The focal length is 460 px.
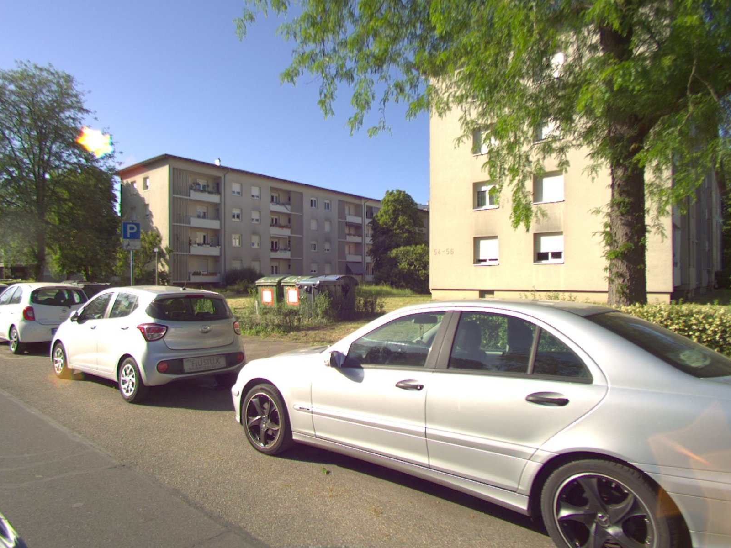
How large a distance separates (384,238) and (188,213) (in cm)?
2195

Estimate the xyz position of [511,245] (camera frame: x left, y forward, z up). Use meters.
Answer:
(-7.02, 22.57, 1.36)

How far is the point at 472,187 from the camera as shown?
23.8 m

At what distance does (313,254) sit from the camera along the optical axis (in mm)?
58645

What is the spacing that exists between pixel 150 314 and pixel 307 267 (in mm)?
52287

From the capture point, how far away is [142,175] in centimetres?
4614

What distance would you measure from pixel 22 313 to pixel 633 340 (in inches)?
434

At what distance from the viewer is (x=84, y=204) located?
3574 cm

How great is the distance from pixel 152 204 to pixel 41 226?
572 inches

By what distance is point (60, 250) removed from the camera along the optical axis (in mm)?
38249

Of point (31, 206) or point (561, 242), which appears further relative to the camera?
point (31, 206)

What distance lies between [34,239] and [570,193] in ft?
111

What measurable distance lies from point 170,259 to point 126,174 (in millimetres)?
12956

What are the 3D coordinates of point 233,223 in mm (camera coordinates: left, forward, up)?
(14414, 48828, 5398)

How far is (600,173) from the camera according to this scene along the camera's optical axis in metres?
20.3

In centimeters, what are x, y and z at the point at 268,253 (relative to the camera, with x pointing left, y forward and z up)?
(1138, 5261, 232)

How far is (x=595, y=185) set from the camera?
2036 cm

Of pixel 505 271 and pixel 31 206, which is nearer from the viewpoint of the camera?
pixel 505 271

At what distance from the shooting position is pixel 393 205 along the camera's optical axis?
53920 mm

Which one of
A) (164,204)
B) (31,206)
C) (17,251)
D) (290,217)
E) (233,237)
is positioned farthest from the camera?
(290,217)

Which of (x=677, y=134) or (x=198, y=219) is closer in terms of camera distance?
(x=677, y=134)

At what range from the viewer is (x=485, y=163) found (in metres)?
5.55

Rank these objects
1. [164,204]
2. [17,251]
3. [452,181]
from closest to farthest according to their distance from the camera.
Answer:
[452,181] < [17,251] < [164,204]
